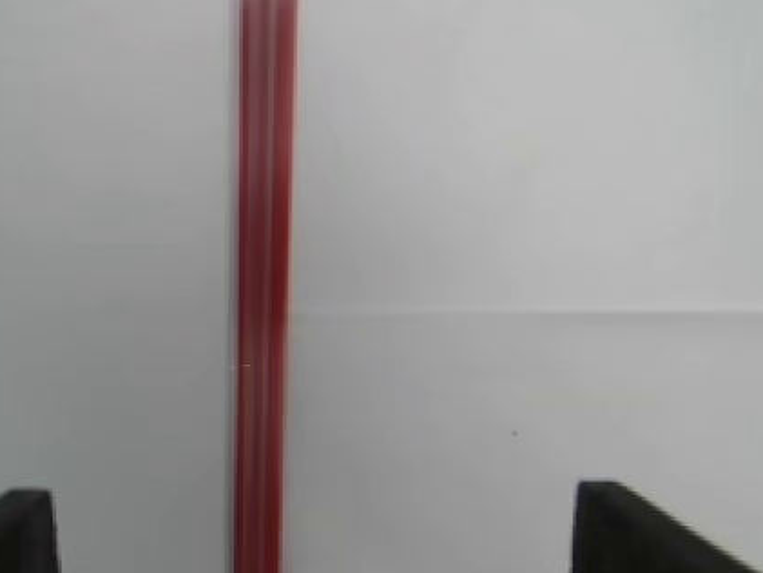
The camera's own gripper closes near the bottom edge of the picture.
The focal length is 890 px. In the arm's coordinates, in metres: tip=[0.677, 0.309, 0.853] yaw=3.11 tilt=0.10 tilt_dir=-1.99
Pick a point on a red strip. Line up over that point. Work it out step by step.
Red strip: pixel (260, 387)
Where the gripper would land: (298, 379)
Error right in the picture ≈ -0.009 m
Error up in the picture ≈ -0.001 m
Picture right, in the arm's axes = (cos(yaw), sin(yaw)) = (cos(3.11), sin(3.11)) = (-1.000, 0.032)
Picture up, in the arm's axes = (-sin(yaw), cos(yaw)) = (-0.032, -1.000)
Move = error right × picture right + error up × picture up = -0.009 × (-1.000, 0.032) + (-0.001) × (-0.032, -1.000) = (0.009, 0.001) m
Target = tip + move = (0.677, 0.309) + (0.009, 0.001) = (0.686, 0.310) m
Distance to move = √(0.009² + 0.001²) = 0.009 m
Lined up before the move (within 0.02 m)? 0.009 < 0.02, so yes
